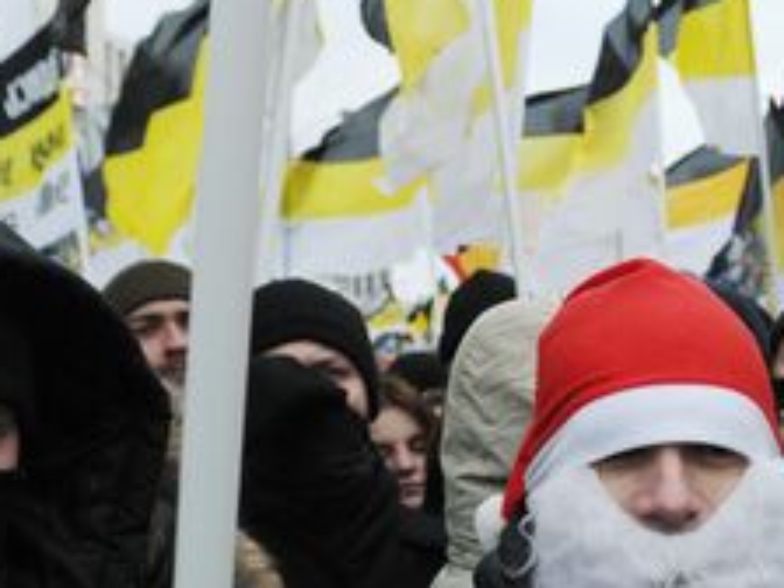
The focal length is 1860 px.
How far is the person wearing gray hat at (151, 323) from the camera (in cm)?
459.0
